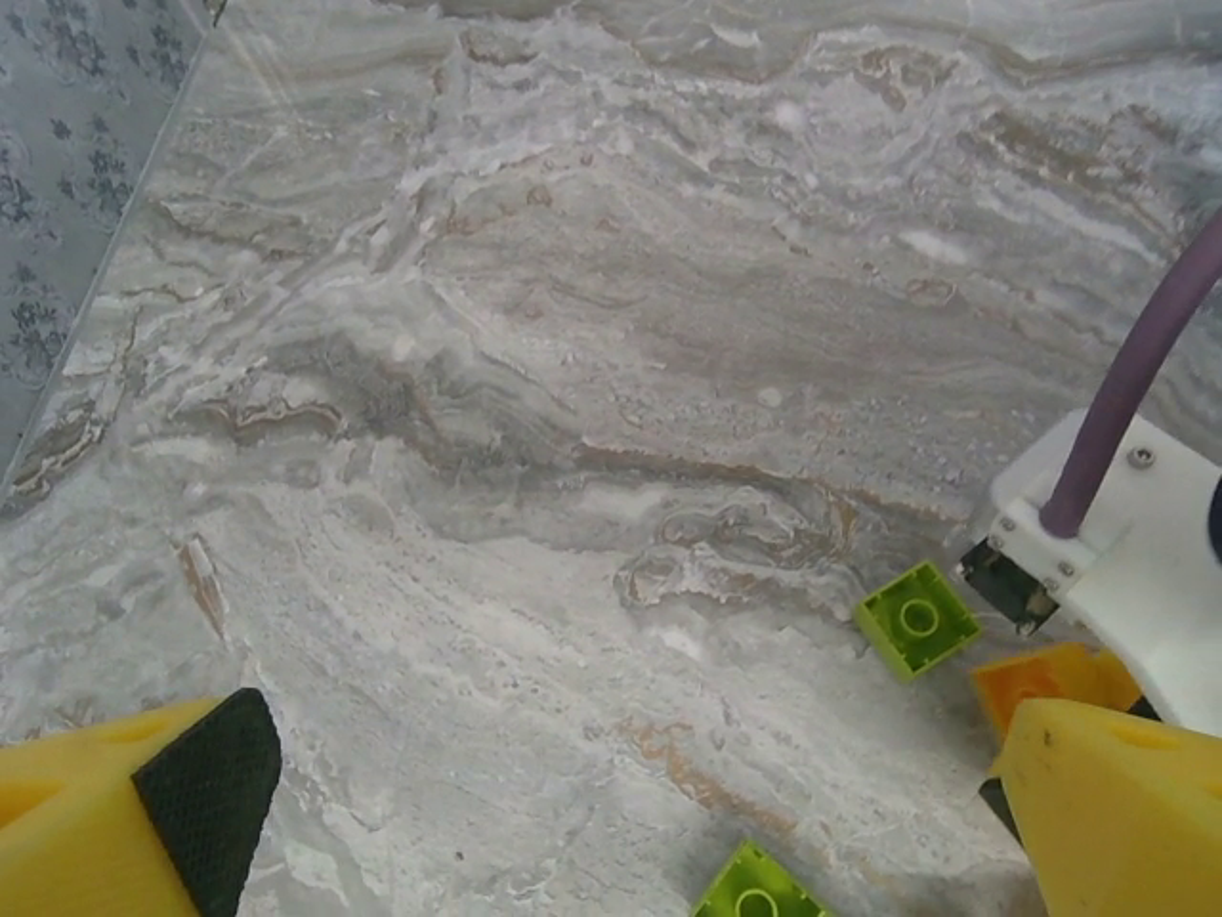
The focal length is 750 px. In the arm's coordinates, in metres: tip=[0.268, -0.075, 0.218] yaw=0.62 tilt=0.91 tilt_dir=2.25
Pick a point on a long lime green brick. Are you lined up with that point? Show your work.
Long lime green brick: pixel (753, 887)
Spot straight below the gripper: (673, 798)
Error right in the image ≈ 0.025 m
Error up in the image ≈ -0.028 m
Image right, in the arm's axes = (cos(yaw), sin(yaw)) = (cos(0.62), sin(0.62)) = (0.814, 0.581)
Image up, in the arm's axes = (-sin(yaw), cos(yaw)) = (-0.581, 0.814)
Move = error right × image right + error up × image up = 0.025 × (0.814, 0.581) + (-0.028) × (-0.581, 0.814) = (0.037, -0.008) m
New position = tip + move = (0.268, -0.075) + (0.037, -0.008) = (0.305, -0.083) m
Length of the move = √(0.037² + (-0.008)²) = 0.038 m
Lined up (within 0.02 m)? 0.038 ≥ 0.02, so no
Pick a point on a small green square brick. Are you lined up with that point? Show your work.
Small green square brick: pixel (913, 619)
Spot straight below the gripper: (673, 798)
Error right in the image ≈ 0.090 m
Error up in the image ≈ 0.059 m
Image right, in the arm's axes = (cos(yaw), sin(yaw)) = (cos(0.62), sin(0.62)) = (0.814, 0.581)
Image up, in the arm's axes = (-sin(yaw), cos(yaw)) = (-0.581, 0.814)
Move = error right × image right + error up × image up = 0.090 × (0.814, 0.581) + 0.059 × (-0.581, 0.814) = (0.039, 0.100) m
New position = tip + move = (0.268, -0.075) + (0.039, 0.100) = (0.307, 0.025) m
Length of the move = √(0.039² + 0.100²) = 0.107 m
Lined up (within 0.02 m)? 0.107 ≥ 0.02, so no
